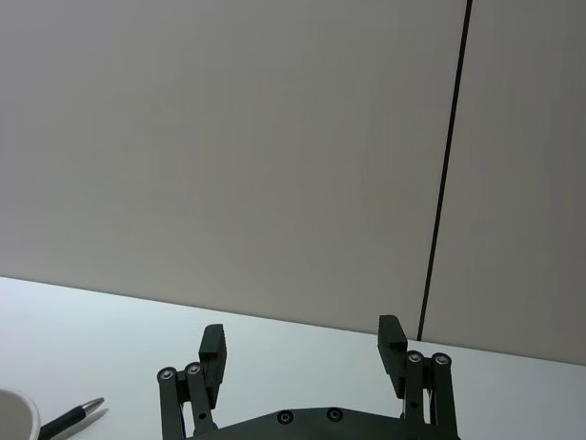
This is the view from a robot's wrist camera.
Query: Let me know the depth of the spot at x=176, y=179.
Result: 0.408 m.
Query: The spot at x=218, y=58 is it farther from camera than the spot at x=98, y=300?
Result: No.
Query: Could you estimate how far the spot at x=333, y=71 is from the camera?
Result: 0.333 m.
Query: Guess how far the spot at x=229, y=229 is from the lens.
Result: 0.412 m.
